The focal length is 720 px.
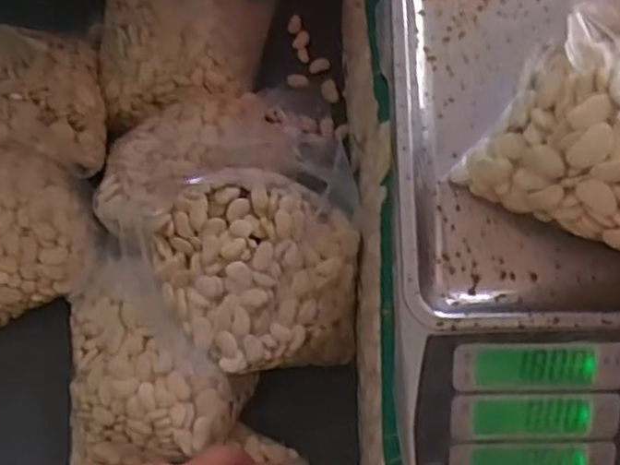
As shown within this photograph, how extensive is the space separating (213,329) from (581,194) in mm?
301

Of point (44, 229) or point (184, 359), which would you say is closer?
point (184, 359)

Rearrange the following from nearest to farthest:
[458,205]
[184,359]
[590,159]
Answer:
[590,159] < [458,205] < [184,359]

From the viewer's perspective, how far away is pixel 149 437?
1.787ft

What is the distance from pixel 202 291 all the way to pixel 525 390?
0.254 m

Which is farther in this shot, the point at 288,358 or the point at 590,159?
the point at 288,358

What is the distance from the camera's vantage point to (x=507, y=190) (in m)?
0.389

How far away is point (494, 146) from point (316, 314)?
0.232 meters

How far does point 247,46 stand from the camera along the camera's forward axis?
0.684 meters

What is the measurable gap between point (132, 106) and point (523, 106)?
397 millimetres

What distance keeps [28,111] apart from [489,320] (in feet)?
1.492

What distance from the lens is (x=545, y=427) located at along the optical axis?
1.416 feet

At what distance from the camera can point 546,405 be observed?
429mm

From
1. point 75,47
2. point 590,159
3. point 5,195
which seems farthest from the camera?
point 75,47

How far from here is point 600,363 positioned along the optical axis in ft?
1.368

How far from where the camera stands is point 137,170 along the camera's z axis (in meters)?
0.604

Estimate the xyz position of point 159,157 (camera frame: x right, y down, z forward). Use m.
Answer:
(-0.128, -0.064, 0.613)

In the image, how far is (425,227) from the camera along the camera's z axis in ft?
1.304

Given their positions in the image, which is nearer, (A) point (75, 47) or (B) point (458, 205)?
(B) point (458, 205)

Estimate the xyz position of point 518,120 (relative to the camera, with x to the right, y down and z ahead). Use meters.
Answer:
(0.111, -0.060, 0.381)

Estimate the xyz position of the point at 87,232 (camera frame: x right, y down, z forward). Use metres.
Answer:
(-0.191, 0.000, 0.620)

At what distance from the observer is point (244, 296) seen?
0.559 metres

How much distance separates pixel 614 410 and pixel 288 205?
0.283 m
